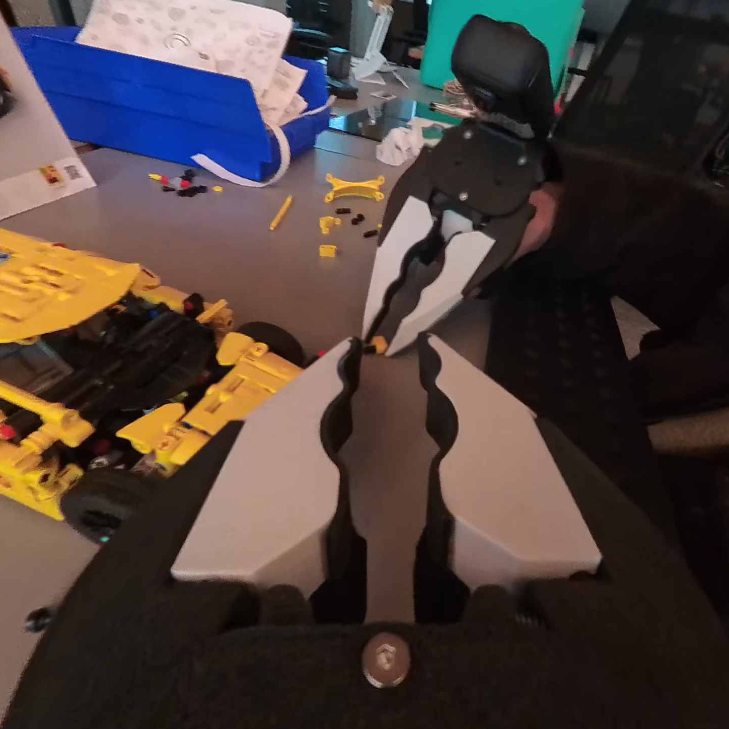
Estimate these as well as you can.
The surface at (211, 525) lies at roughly 7.2 centimeters from the camera.
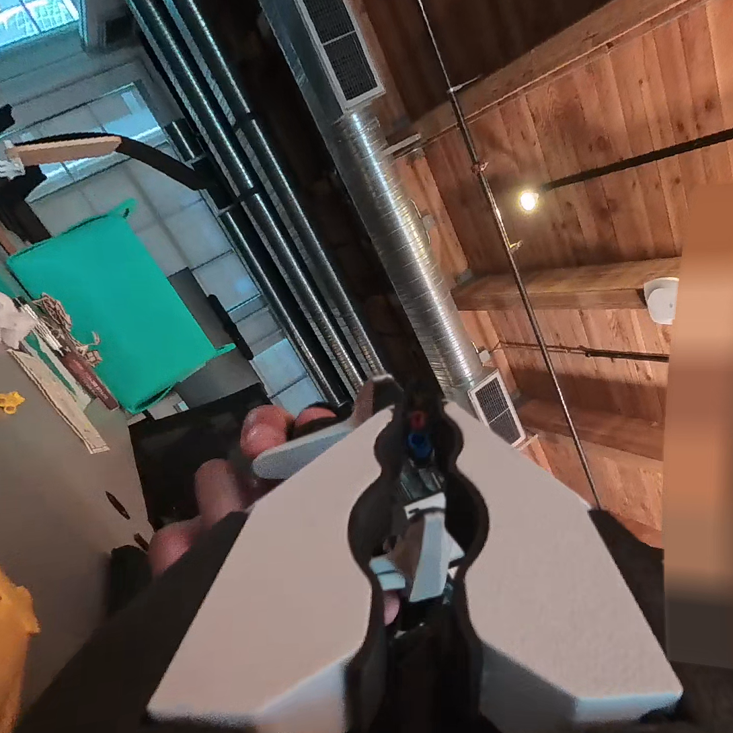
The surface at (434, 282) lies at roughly 412.3 centimeters from the camera.
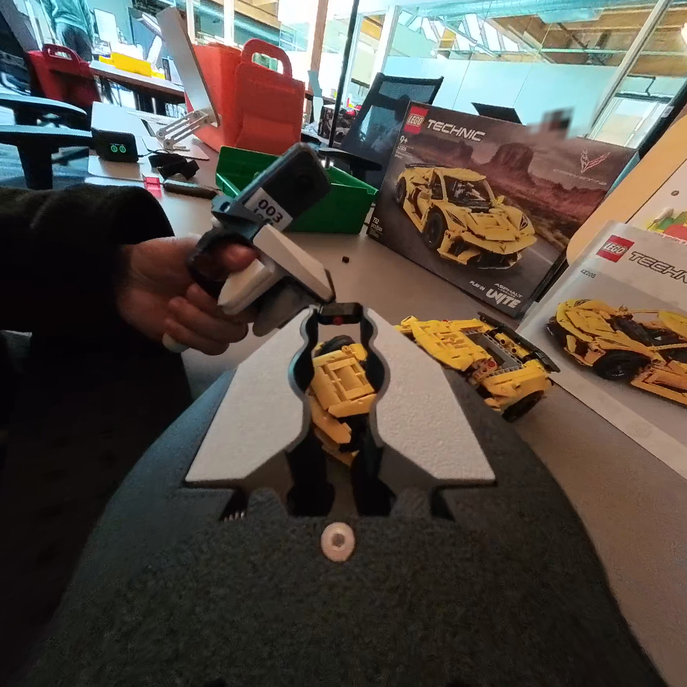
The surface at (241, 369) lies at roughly 9.5 centimeters from the camera.
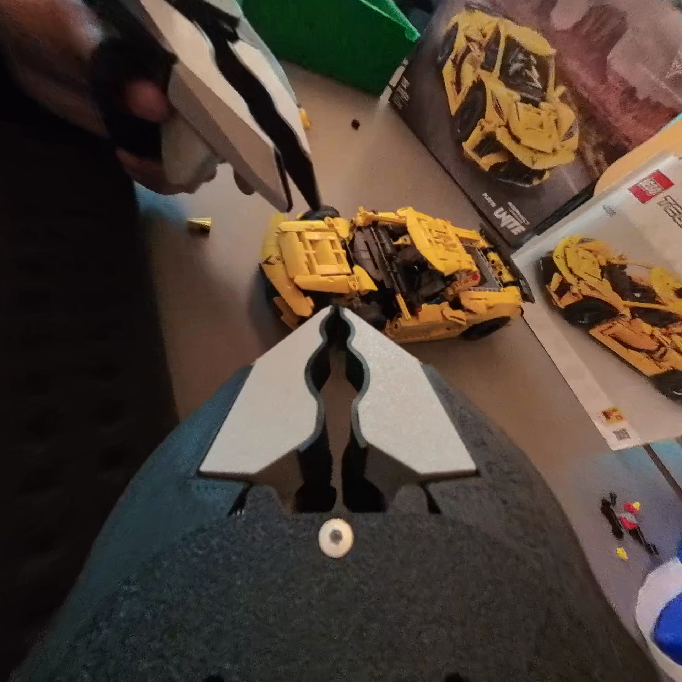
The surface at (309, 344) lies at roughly 10.6 centimeters from the camera.
